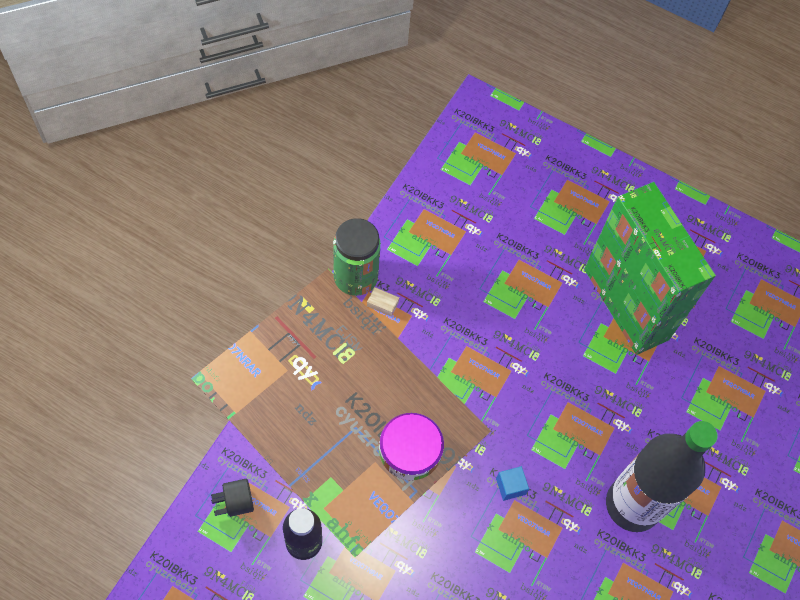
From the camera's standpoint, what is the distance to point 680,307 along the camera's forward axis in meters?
1.411

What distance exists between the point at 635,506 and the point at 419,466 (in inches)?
10.94

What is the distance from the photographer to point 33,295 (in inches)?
88.56

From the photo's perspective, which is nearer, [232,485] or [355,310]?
[232,485]

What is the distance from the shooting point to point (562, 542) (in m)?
1.414

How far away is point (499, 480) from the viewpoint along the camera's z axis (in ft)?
4.675

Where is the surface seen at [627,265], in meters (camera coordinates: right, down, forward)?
(0.304, -0.046, 1.446)

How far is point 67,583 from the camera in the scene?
79.11 inches

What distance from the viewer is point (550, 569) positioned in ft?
4.588

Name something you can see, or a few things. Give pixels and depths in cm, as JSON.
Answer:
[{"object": "can", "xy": [411, 446], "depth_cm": 142.0}, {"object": "box", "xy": [647, 268], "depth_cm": 139.5}]

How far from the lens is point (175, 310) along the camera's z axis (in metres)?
2.252

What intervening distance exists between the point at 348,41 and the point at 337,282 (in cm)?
93.6

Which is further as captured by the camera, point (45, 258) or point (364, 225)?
point (45, 258)

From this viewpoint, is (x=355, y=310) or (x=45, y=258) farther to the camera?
(x=45, y=258)

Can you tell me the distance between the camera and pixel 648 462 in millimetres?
1260

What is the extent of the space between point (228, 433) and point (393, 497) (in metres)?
0.237

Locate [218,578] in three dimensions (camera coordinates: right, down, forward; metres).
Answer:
(-0.230, 0.353, 1.371)

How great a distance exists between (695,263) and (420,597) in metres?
0.547
